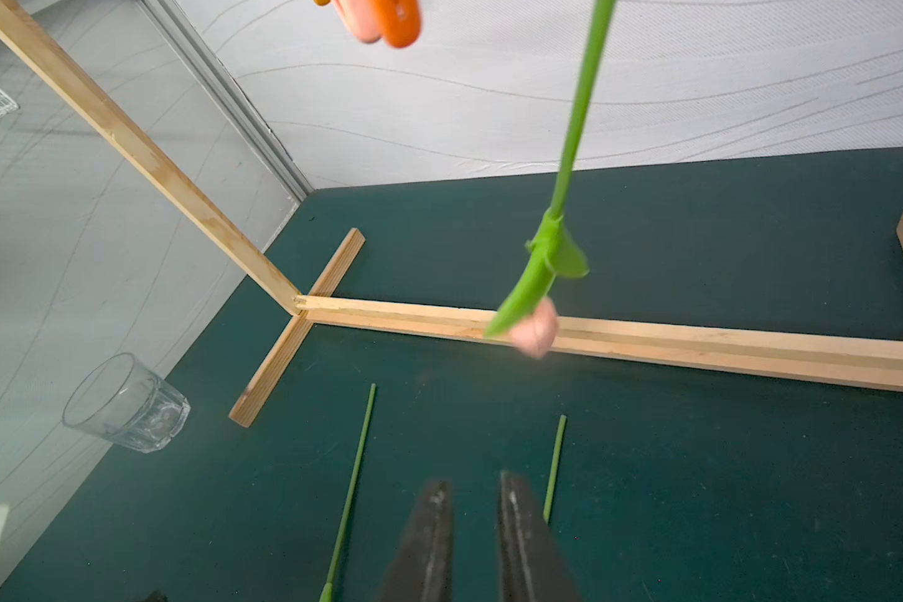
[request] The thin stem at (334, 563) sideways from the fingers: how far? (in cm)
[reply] left: 10.6
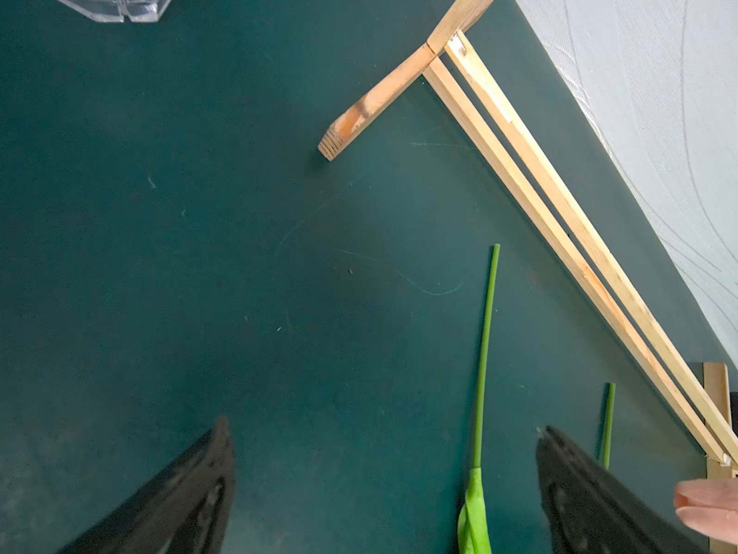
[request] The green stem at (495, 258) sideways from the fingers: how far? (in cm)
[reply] right: 9.1
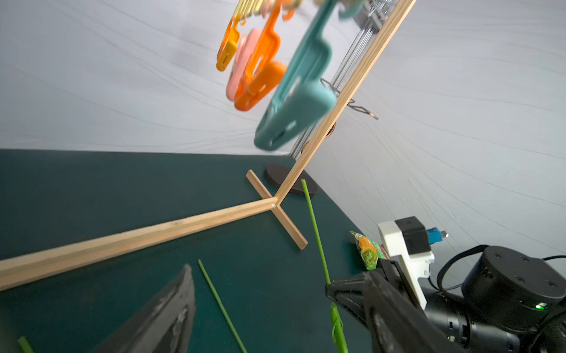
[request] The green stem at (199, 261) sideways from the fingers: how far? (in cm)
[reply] left: 14.5
